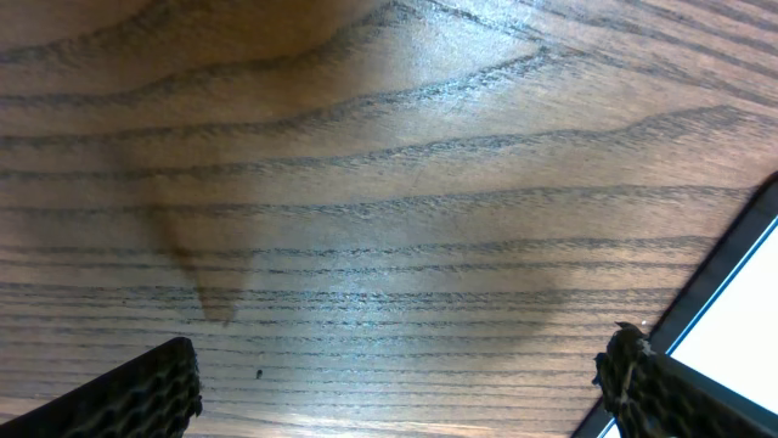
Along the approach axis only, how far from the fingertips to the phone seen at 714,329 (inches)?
About 1.0 in.

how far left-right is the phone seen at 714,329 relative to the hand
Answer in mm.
Right: 103 mm.

